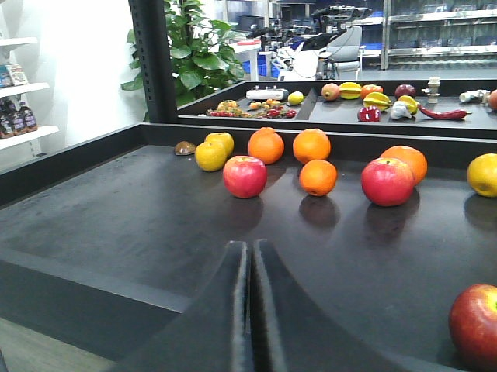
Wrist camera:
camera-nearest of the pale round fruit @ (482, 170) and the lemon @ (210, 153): The pale round fruit
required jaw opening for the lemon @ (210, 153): 0.079 m
